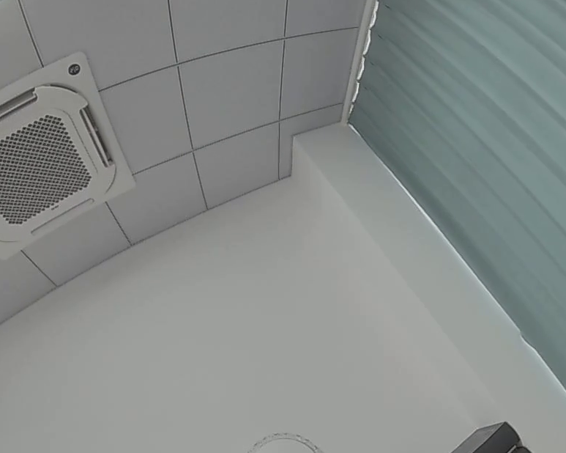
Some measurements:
Input: The spot at pixel x=77, y=241 is how far from the camera? I need it in feet.
Output: Roughly 8.1 feet.
Input: I'm trying to figure out if the spot at pixel x=484, y=355 or the spot at pixel x=356, y=337 is closer to the camera. Which?
Output: The nearer one is the spot at pixel x=484, y=355.
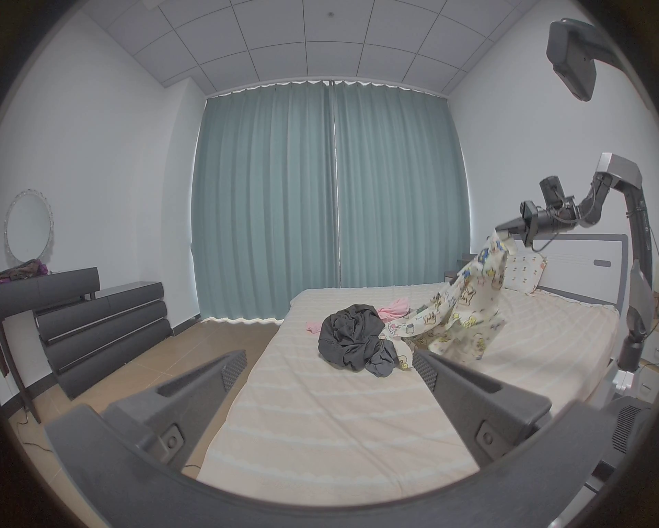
Input: The spot at pixel x=226, y=188 is how far from the camera? I need it in feet.
Output: Roughly 5.6 feet.
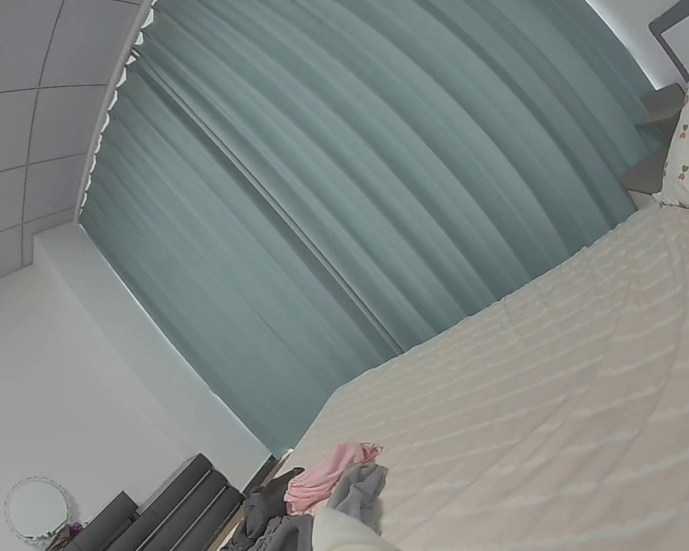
Input: The spot at pixel x=172, y=74 is how far from the camera? I need it in feet.
Output: Roughly 5.7 feet.
